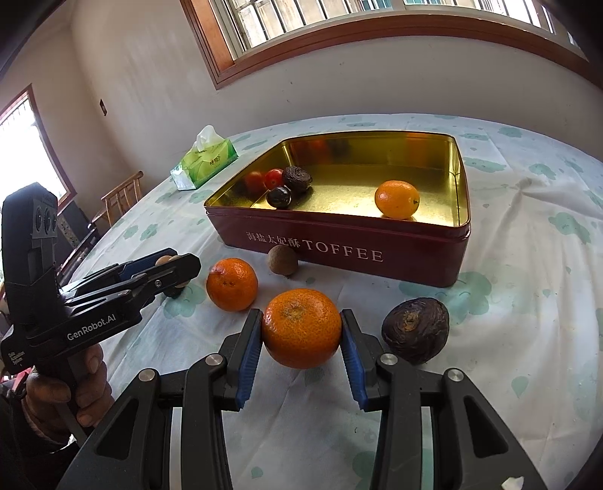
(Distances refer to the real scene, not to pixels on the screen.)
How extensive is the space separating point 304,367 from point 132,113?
2.088m

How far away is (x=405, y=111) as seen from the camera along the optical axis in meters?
0.515

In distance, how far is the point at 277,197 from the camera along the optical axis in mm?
252

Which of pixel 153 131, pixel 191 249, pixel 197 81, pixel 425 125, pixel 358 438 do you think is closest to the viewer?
pixel 358 438

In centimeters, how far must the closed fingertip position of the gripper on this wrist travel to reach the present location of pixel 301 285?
4.9

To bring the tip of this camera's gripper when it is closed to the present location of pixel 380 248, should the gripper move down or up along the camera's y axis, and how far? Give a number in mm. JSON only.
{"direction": "up", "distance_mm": 41}

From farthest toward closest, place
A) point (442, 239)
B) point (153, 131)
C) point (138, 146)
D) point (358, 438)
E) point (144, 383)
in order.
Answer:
1. point (138, 146)
2. point (153, 131)
3. point (442, 239)
4. point (358, 438)
5. point (144, 383)

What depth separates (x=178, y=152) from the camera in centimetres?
126.4

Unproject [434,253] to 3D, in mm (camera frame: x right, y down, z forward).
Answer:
(80, -2, 122)

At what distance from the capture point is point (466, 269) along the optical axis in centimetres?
13.8

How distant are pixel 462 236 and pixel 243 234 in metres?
0.179

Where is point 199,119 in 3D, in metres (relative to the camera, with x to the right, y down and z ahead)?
(-0.520, -0.700, 0.955)

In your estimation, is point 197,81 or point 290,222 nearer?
point 290,222

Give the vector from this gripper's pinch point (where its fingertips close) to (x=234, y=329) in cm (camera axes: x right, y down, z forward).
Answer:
(-5.1, 1.8, 3.5)

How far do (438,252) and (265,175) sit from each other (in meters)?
0.242

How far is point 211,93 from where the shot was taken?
79.7 cm

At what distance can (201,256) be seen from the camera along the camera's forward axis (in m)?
0.247

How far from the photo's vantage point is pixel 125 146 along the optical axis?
1.672 metres

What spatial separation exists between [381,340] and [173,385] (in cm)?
11.3

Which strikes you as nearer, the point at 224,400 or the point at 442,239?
the point at 224,400

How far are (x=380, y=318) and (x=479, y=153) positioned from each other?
1.024ft

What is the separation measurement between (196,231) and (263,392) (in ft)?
0.778

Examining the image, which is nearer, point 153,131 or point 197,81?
point 197,81

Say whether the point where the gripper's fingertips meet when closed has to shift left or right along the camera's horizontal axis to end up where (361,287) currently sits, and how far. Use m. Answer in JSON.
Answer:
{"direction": "right", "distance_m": 0.042}

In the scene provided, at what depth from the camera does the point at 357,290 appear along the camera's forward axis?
0.158 metres

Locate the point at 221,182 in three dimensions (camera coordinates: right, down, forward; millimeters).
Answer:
(-150, -139, 405)

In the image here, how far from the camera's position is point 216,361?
2.99 inches
